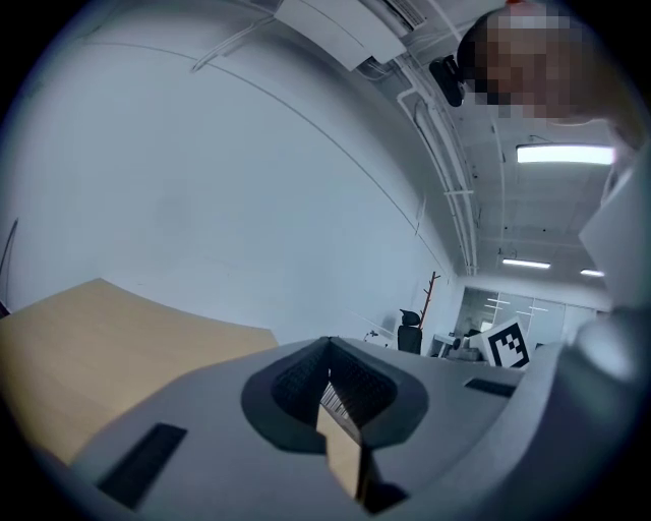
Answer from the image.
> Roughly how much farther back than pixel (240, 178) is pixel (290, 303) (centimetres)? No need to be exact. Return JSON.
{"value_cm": 25}
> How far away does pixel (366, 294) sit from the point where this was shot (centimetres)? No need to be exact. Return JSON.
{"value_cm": 132}
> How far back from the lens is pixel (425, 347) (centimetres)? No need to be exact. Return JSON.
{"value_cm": 271}
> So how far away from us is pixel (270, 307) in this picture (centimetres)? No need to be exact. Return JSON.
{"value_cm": 85}
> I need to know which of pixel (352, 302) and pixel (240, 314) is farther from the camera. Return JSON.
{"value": "pixel (352, 302)"}
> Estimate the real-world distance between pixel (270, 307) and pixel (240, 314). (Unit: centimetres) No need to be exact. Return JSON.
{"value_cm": 17}
